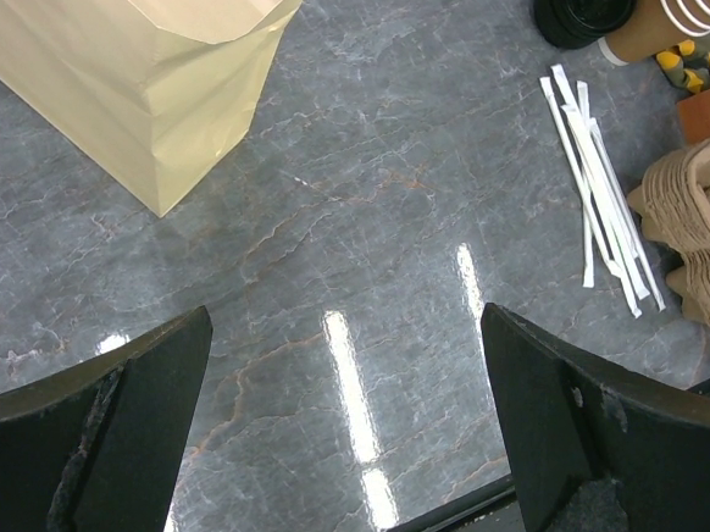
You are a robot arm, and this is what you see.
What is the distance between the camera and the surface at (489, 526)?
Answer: That's 45.6 centimetres.
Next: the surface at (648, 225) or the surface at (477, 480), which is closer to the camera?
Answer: The surface at (477, 480) is closest.
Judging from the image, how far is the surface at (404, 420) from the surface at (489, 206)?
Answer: 22.9 centimetres or so.
